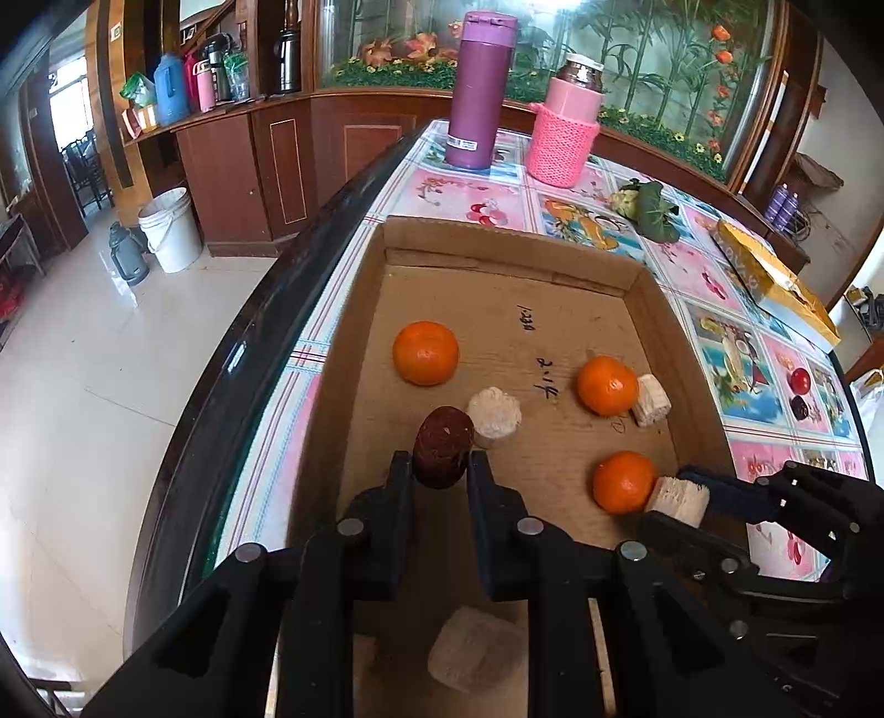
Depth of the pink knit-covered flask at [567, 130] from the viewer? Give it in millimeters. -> 306
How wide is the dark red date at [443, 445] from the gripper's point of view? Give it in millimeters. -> 20
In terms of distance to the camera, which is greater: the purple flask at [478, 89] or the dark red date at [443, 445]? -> purple flask
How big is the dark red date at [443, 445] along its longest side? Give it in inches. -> 1.2
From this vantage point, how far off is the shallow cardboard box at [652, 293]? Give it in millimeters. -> 213
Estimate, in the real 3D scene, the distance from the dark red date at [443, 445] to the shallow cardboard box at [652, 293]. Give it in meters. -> 0.202
